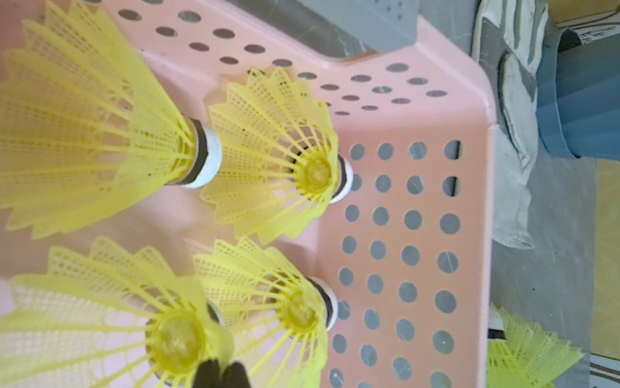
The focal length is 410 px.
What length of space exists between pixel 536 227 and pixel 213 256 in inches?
16.50

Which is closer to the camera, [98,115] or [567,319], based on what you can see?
[98,115]

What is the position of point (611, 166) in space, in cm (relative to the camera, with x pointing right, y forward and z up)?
(41.6, 71.4, 4.4)

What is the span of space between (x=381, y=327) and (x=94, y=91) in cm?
15.7

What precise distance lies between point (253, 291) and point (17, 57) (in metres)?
0.127

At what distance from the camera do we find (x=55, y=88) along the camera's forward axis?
11.7cm

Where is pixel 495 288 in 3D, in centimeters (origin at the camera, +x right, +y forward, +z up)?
(15.4, 42.2, -7.5)

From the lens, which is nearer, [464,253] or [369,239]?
[464,253]

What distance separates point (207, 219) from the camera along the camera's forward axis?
0.585 feet

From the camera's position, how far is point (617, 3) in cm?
57.0

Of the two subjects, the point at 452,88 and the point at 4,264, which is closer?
the point at 4,264

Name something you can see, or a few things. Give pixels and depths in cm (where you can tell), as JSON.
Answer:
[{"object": "neon yellow plastic shuttlecock", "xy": [93, 369]}, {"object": "pink perforated plastic storage box", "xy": [394, 240], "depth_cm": 20.8}]

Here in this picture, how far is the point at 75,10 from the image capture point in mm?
103

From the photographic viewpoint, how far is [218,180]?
0.172 m

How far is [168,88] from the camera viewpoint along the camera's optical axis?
162mm

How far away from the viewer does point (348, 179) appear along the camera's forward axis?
0.213 m

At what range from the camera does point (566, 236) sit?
573 mm

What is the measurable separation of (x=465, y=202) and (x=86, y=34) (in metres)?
0.160
